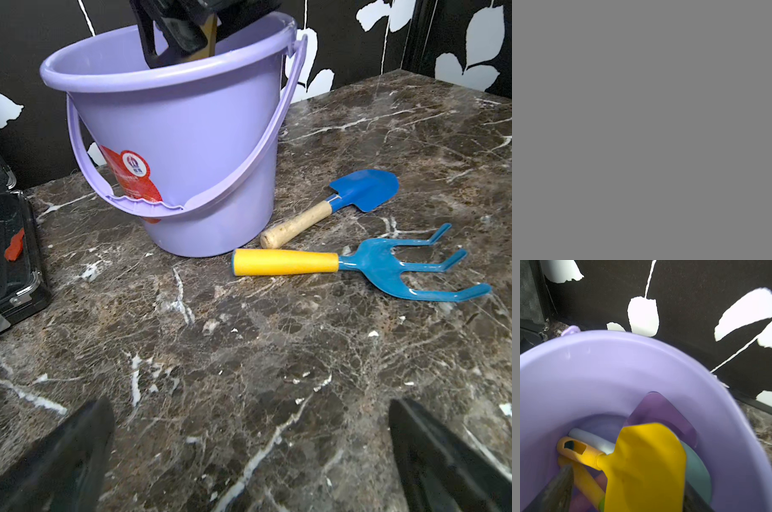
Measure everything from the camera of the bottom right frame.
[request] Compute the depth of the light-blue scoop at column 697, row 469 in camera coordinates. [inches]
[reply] Close to 5.2 inches.
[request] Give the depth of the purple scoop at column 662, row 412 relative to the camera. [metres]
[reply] Maybe 0.167 metres.
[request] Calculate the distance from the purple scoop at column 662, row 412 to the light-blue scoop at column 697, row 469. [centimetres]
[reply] Roughly 5.7 centimetres in a straight line.
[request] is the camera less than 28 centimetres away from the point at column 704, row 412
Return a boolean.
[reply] True
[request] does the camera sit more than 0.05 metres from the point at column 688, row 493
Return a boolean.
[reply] True
